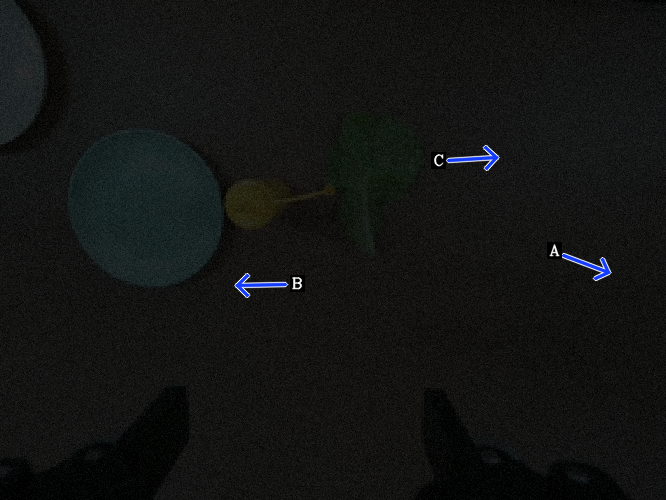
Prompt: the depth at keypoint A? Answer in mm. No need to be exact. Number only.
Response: 525

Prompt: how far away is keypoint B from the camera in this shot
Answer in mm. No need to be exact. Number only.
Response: 546

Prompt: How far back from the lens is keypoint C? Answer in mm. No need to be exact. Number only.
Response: 501

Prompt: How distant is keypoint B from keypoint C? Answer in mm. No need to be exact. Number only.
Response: 374

